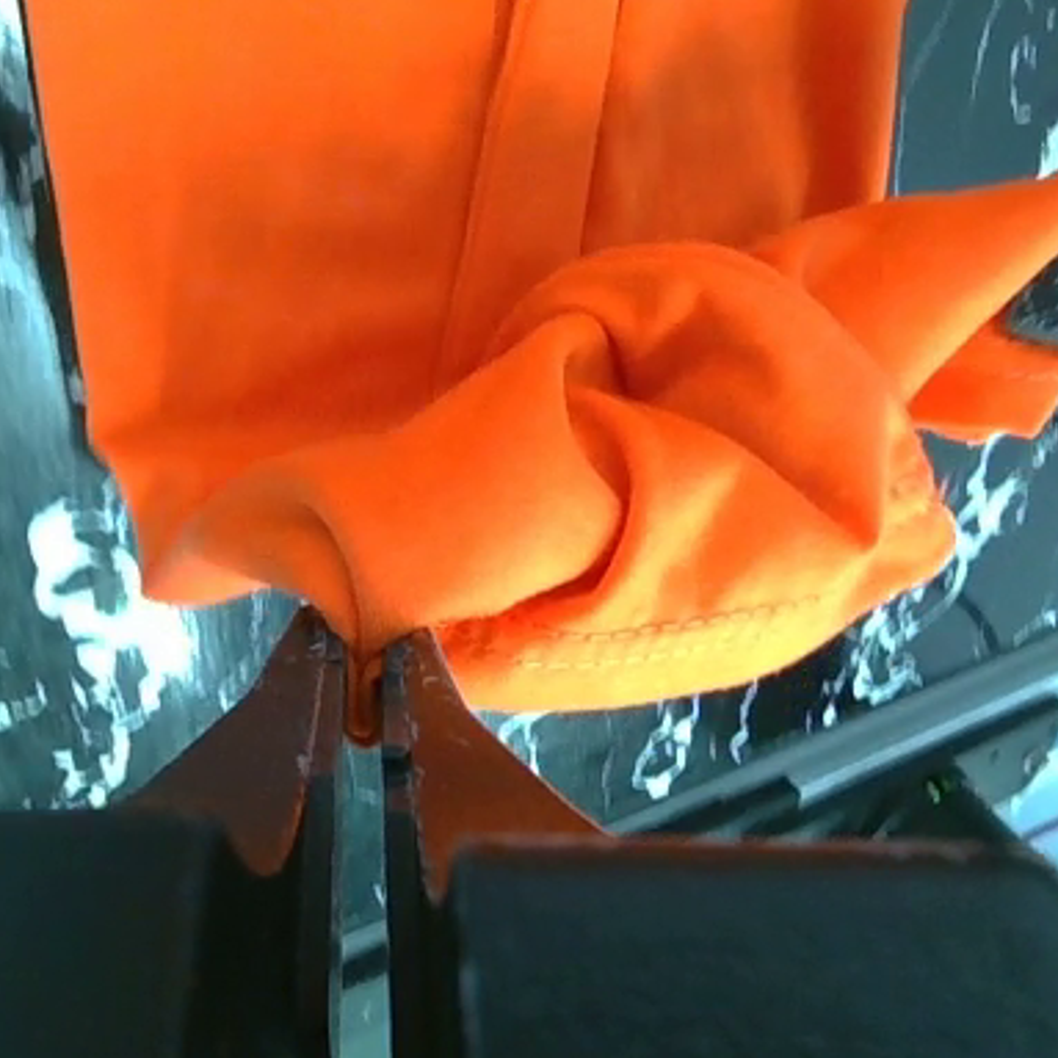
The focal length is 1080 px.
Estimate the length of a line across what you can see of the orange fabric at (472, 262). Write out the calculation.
Actual span ~ 16.9 cm
Endpoints: (70, 262), (1042, 262)
Apparent span = 1042 - 70 = 972 px
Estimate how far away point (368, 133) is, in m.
0.206
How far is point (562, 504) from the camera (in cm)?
14.3
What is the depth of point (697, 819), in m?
0.427
